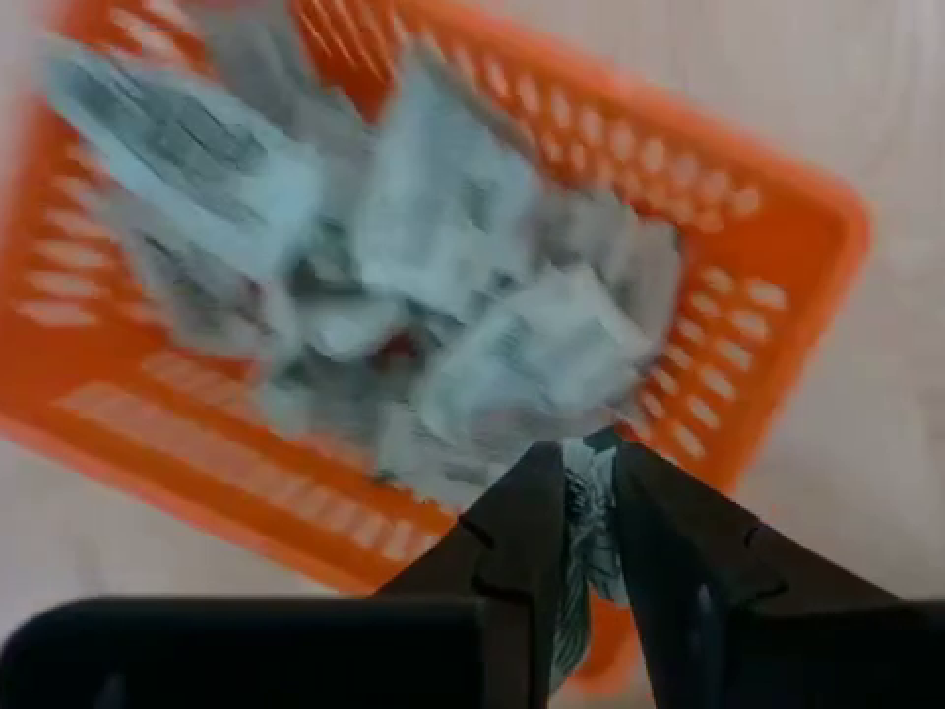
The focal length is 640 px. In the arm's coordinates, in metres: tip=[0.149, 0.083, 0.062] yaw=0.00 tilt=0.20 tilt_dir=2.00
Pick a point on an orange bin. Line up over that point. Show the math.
Orange bin: at (75, 381)
Going straight down, the gripper lands at: (583, 404)
Offset right in the image ~ -0.115 m
Offset up in the image ~ 0.007 m
Image right, in the arm's axes = (cos(yaw), sin(yaw)) = (cos(0.00), sin(0.00)) = (1.000, 0.000)
Image up, in the arm's axes = (-sin(yaw), cos(yaw)) = (0.000, 1.000)
Move = offset right * image right + offset up * image up = -0.115 * (1.000, 0.000) + 0.007 * (0.000, 1.000) = (-0.115, 0.007) m
Goal = tip + move = (0.149, 0.083) + (-0.115, 0.007) = (0.034, 0.090) m
Distance to move = sqrt((-0.115)**2 + 0.007**2) = 0.115 m
Already lined up (within 0.02 m)? 0.115 >= 0.02, so no
